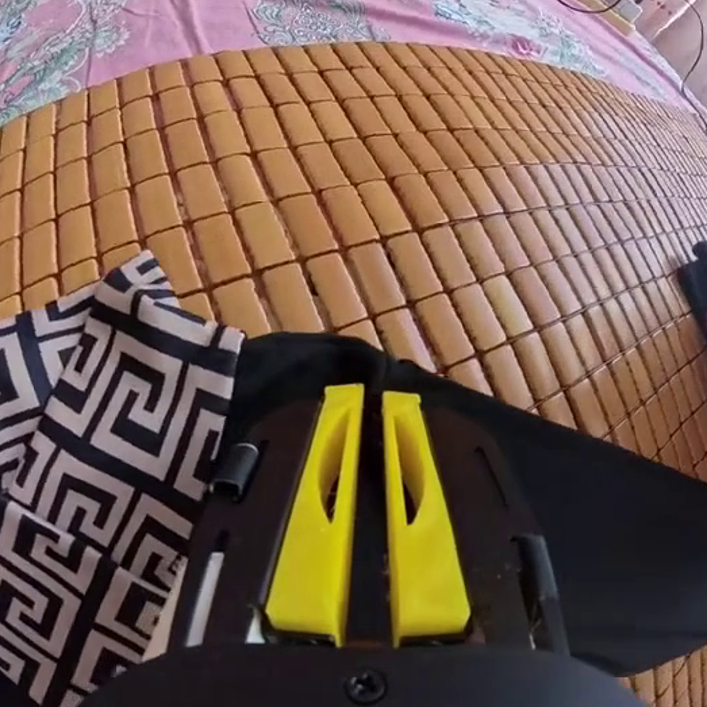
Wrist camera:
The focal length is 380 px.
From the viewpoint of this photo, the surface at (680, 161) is 38 cm away.
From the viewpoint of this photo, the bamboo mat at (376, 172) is 23 cm away.
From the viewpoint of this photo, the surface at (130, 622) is 12 cm away.
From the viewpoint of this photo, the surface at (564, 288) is 24 cm away.
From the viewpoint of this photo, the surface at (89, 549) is 13 cm away.
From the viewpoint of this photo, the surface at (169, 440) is 15 cm away.
